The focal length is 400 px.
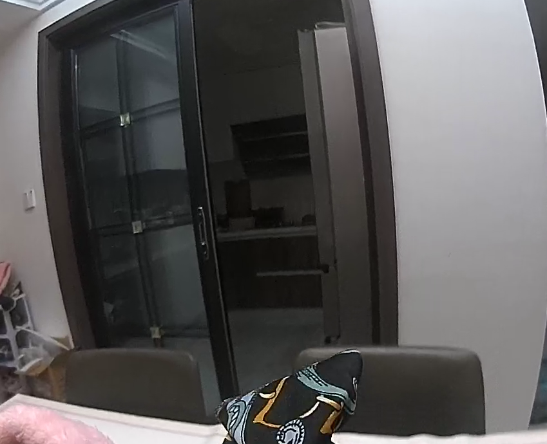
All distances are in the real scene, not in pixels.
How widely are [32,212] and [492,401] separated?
7.521 ft

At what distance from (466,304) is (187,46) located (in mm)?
1512

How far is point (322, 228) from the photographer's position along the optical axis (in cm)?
168.6

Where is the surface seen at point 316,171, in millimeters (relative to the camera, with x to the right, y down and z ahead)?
(178, -215, 1657)

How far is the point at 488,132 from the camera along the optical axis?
1.211 m

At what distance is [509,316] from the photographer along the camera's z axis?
123.8 cm

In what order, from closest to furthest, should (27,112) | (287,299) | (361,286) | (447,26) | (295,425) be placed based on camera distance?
(295,425) → (447,26) → (361,286) → (27,112) → (287,299)

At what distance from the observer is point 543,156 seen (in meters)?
1.158

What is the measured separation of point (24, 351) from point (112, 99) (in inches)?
52.17

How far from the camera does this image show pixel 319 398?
97 mm

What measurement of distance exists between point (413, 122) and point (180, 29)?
41.17 inches

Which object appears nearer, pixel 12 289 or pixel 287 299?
pixel 12 289

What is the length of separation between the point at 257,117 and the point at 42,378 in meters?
2.807

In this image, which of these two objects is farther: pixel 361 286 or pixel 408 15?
pixel 361 286

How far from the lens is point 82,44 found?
1.740 m

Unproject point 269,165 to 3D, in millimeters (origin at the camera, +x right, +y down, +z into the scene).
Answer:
(-37, -546, 3803)

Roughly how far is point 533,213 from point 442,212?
1.114 feet

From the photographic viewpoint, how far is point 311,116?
64.38 inches

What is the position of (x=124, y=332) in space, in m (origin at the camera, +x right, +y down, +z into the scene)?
(-0.766, 0.533, 1.863)

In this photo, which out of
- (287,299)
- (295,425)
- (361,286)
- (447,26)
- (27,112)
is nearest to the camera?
(295,425)

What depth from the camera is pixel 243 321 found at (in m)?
3.398

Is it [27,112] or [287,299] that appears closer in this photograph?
[27,112]

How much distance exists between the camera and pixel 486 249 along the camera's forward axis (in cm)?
124.9
